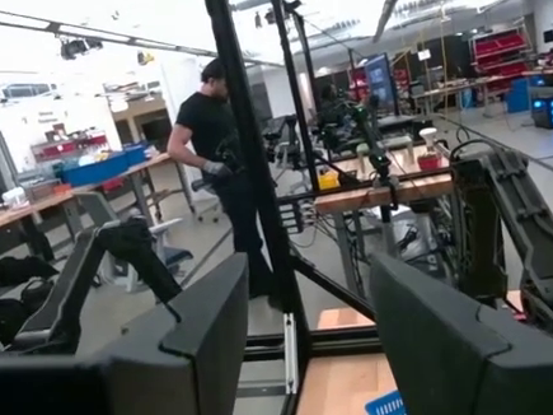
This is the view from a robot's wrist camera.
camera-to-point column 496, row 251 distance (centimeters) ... 70.2
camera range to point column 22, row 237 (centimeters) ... 385.6
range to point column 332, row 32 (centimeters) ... 527.1
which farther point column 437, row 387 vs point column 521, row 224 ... point column 521, row 224
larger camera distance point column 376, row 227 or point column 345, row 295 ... point column 376, row 227
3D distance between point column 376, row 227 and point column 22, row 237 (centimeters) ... 324.3
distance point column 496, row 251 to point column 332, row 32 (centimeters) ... 513.8
